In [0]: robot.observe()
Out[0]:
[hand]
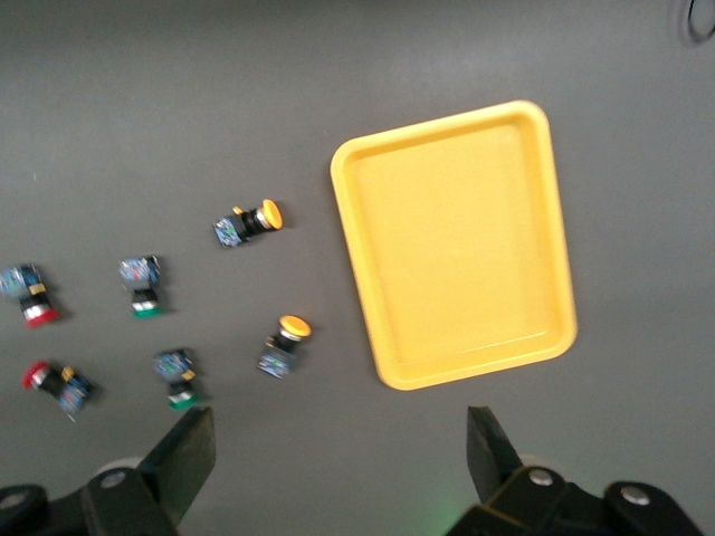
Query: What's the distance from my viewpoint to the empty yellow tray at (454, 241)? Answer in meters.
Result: 0.567m
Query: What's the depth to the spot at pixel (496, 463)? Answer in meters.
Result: 0.114m
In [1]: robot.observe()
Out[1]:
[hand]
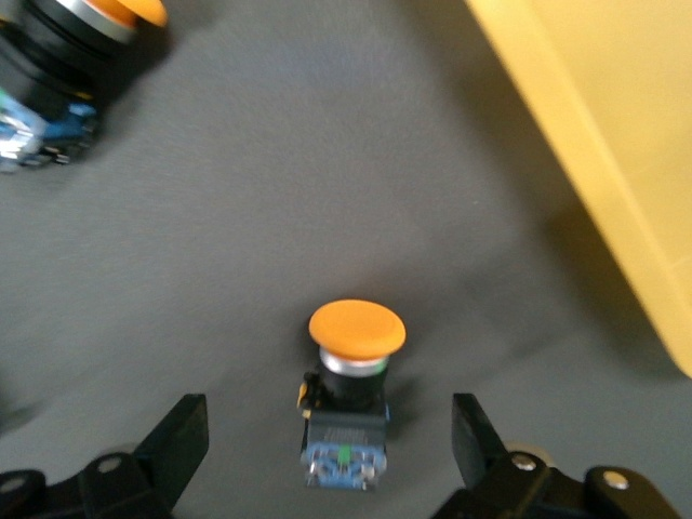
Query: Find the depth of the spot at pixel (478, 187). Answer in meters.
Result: 0.178m
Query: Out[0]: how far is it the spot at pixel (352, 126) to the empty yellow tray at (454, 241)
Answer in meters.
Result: 0.196m
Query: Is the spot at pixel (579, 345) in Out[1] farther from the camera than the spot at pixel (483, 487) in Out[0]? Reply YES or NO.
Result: YES
